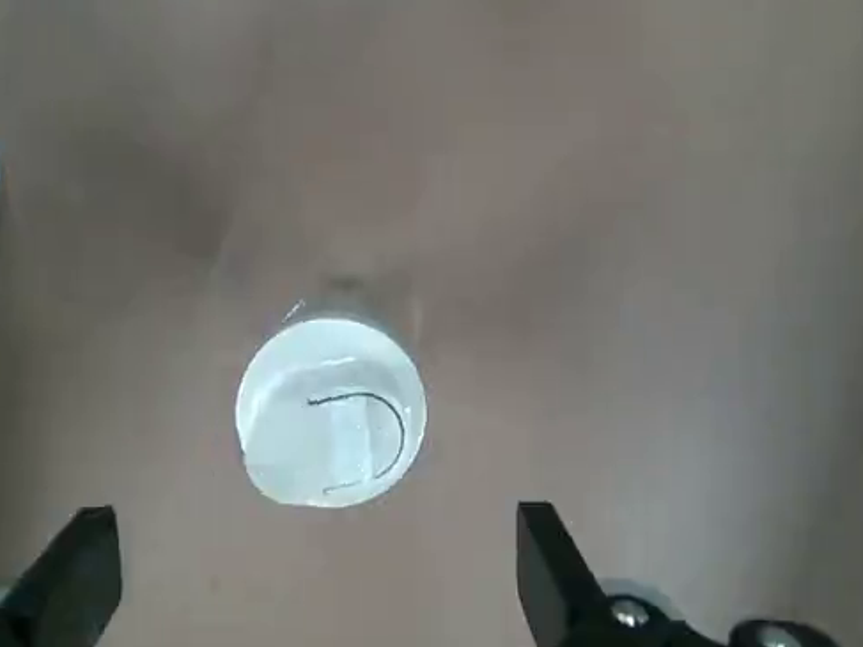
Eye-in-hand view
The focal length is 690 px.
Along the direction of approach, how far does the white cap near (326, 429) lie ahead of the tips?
2.6cm
